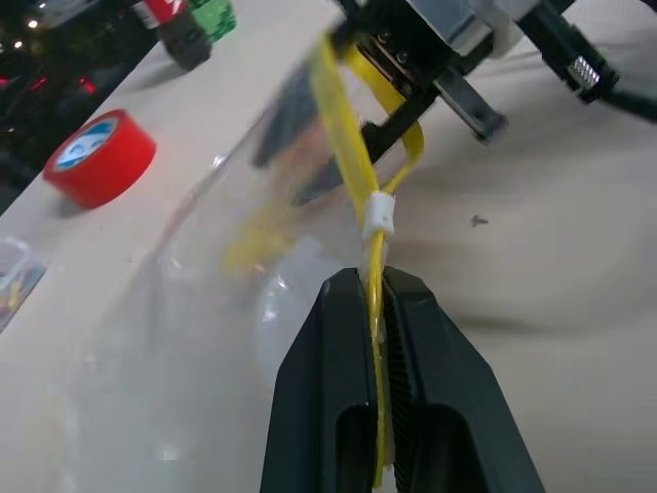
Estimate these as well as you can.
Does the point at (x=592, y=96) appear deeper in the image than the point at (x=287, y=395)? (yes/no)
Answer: yes
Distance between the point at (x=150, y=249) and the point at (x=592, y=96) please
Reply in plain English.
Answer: In the real scene, the point at (x=150, y=249) and the point at (x=592, y=96) are separated by 29.5 centimetres, point to point.
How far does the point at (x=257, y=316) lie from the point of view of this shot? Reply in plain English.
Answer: From the viewpoint of this photo, the point at (x=257, y=316) is 22.0 centimetres away.
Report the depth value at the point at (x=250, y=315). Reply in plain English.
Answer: The distance between the lens and the point at (x=250, y=315) is 22.4 centimetres.
